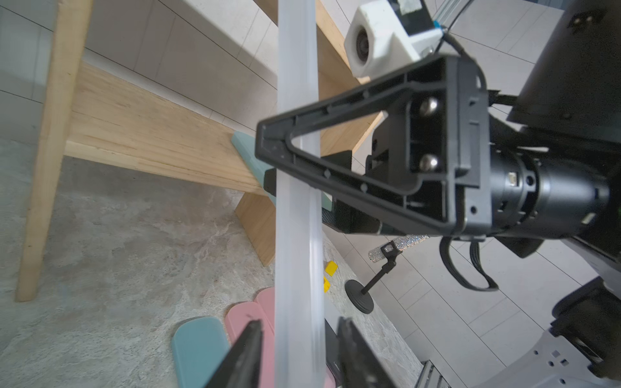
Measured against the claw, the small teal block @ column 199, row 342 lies left.
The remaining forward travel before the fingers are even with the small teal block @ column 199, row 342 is 141 millimetres.
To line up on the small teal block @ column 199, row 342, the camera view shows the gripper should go down.
